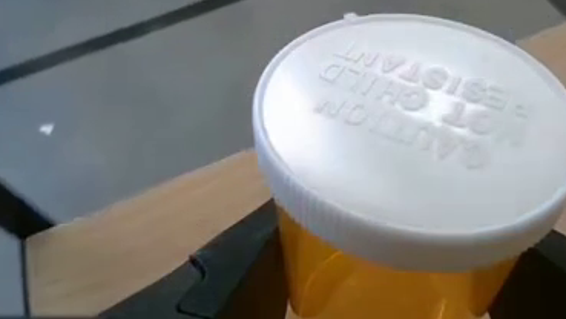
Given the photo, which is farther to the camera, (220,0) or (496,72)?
(220,0)

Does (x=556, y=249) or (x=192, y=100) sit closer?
(x=556, y=249)

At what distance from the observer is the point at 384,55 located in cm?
7.1

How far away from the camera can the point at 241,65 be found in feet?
5.24

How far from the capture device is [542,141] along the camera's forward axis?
0.06 metres

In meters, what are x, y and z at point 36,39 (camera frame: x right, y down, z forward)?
(-0.858, -0.425, 1.838)

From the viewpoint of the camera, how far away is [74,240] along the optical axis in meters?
0.15

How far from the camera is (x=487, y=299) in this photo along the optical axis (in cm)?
7.6

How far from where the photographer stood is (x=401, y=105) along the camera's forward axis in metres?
0.07

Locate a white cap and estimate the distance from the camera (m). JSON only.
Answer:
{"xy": [417, 147], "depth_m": 0.060}

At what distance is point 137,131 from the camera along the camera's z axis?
1.53m

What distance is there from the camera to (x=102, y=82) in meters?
1.67

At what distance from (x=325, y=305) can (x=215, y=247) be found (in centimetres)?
2.0

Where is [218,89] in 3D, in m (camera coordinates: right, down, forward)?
(-0.193, -0.216, 1.556)

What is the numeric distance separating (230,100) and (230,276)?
58.02 inches

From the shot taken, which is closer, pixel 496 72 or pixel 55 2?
pixel 496 72

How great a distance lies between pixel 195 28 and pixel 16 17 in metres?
0.71

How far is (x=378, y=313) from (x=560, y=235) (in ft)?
0.12
